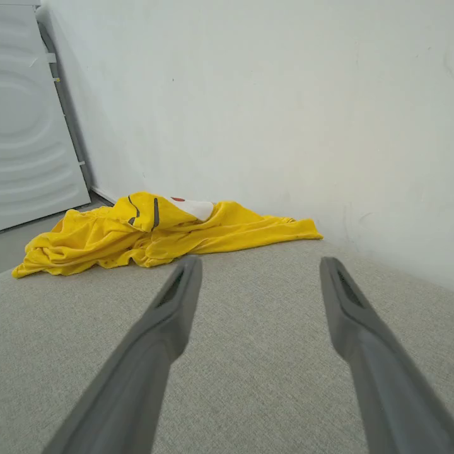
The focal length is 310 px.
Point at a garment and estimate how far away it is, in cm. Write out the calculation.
Pixel: (152, 229)
Edge pixels: (161, 196), (168, 262)
Span in the image = √((168 − 161)² + (262 − 196)²) = 66 px
Real span ≈ 8.1 cm
Distance = focal length × real span ÷ span in the image = 310 × 8.1 ÷ 66 = 38.0 cm
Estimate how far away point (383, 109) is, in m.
0.44
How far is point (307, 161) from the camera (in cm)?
57.2
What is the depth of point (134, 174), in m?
1.21
